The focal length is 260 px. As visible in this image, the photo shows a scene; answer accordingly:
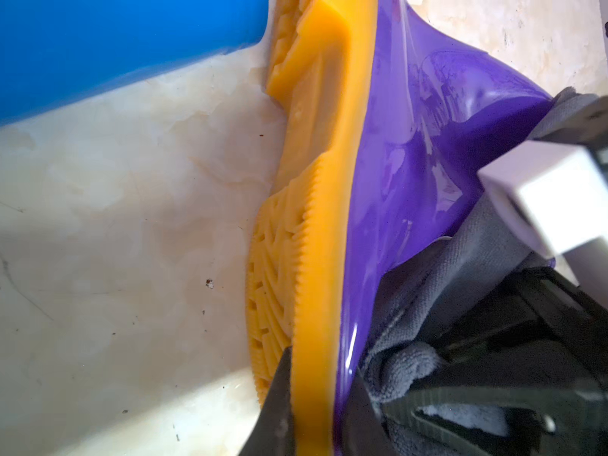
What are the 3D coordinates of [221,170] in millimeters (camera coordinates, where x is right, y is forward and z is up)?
(-43, 135, 29)

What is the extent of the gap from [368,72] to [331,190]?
0.129ft

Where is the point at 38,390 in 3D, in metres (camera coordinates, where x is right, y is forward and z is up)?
(-0.105, 0.106, -0.060)

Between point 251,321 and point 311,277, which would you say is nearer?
point 311,277

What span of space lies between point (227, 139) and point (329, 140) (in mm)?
82

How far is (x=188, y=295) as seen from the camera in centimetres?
12.8

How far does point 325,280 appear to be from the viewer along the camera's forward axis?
6.4 centimetres

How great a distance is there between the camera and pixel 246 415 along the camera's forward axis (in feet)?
0.456

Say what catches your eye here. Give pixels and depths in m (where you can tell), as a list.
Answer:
- marble-look tabletop (82, 236): 0.112 m
- dark grey cloth (469, 253)

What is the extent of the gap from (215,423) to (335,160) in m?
0.137

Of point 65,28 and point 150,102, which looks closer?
point 65,28

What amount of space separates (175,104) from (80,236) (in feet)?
0.229

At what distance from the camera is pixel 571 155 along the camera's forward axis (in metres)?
0.078

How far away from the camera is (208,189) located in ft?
0.434

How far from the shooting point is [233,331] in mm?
137

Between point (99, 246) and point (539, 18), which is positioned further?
point (539, 18)

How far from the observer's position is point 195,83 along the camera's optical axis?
0.426 feet

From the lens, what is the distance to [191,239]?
12.9cm
